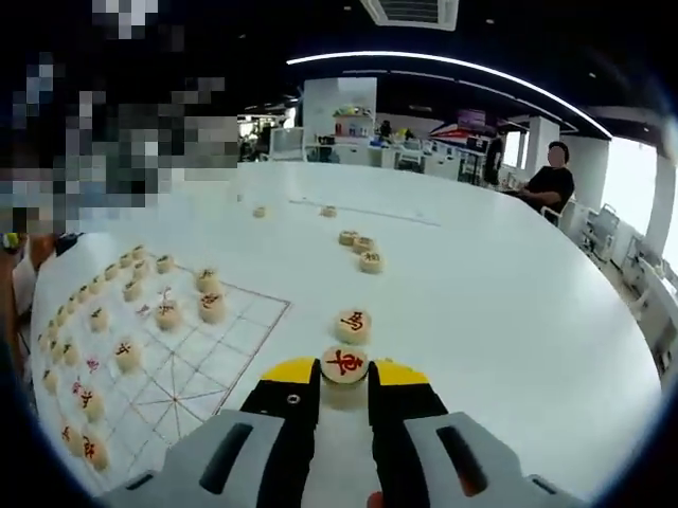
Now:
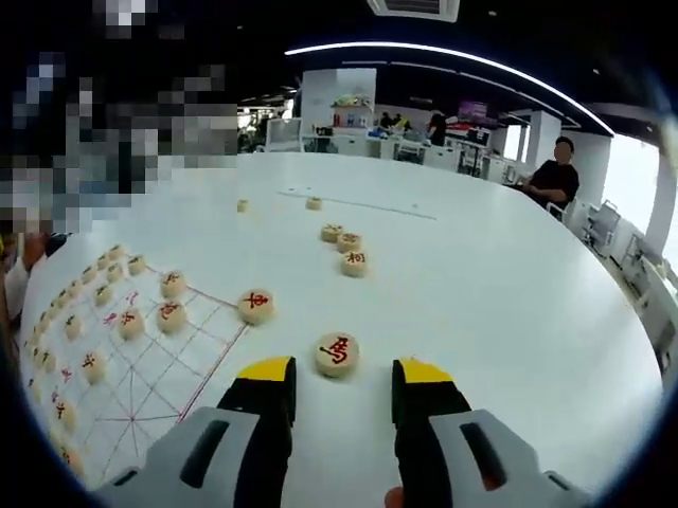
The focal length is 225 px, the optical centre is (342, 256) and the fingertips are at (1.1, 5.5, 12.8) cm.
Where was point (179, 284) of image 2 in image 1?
[214, 280]
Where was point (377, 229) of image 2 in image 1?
[388, 234]
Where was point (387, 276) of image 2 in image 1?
[399, 273]
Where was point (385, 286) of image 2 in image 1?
[398, 280]
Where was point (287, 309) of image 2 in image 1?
[317, 299]
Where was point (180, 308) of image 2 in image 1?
[221, 299]
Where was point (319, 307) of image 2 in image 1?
[344, 297]
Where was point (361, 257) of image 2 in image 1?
[376, 257]
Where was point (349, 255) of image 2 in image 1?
[365, 255]
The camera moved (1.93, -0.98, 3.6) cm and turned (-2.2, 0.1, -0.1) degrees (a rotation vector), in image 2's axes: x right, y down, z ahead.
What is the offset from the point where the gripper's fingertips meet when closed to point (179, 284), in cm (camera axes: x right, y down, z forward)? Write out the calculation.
Match in image 1: (214, 280)
Lens distortion: too large to triangulate
Depth ~ 16.2 cm
Right of the camera ~ -14.7 cm
Down from the camera ~ 2.5 cm
From the fingertips = (right, down, depth) - fingertips = (-14.7, 2.5, 16.2) - (1.1, 5.5, 12.8) = (-15.8, -3.0, 3.4) cm
Between the fingers? no
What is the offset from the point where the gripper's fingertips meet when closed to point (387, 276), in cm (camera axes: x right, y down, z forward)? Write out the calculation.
Match in image 1: (399, 273)
Lens distortion: small
Corrected for the turn = (399, 273) rotated by (2.2, -0.1, 0.1) degrees = (398, 264)
Shift in y = 264 - 276 = -12 px
Pixels from centre = 264 - 256 = 8 px
Depth = (focal length * move down - pixels from centre * move ahead) / shift = (225 * (-0.98) - 8 * 3.6) / (-12) = (-220.5 - 28.8) / (-12) = -249.3 / (-12) = 20.8 cm
Right of the camera = (x - centre x) * depth / focal length = (387 - 342) * 20.8 / 225 = 4.2 cm
Down from the camera = (y - centre y) * depth / focal length = (276 - 256) * 20.8 / 225 = 1.8 cm
From the fingertips = (right, down, depth) - fingertips = (4.2, 1.8, 20.8) - (1.1, 5.5, 12.8) = (3.1, -3.7, 8.0) cm
Between the fingers? no
